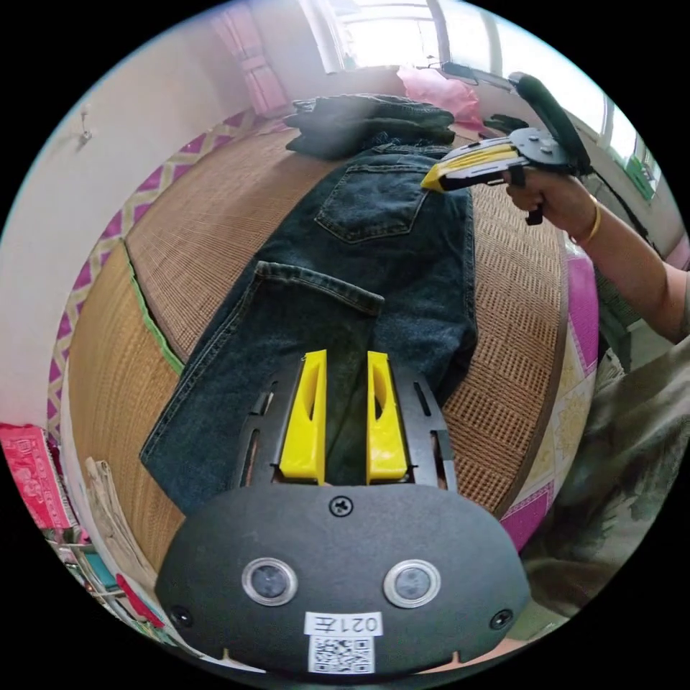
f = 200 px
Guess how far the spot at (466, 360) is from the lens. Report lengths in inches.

10.8 in, roughly.

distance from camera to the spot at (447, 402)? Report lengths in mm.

Roughly 266 mm from the viewpoint.

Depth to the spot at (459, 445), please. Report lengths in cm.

Its depth is about 24.5 cm.

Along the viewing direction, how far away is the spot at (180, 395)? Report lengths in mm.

Roughly 293 mm.

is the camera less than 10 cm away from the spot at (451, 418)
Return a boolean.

False

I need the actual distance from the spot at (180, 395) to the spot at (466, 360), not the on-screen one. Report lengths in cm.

The distance is about 49.1 cm.

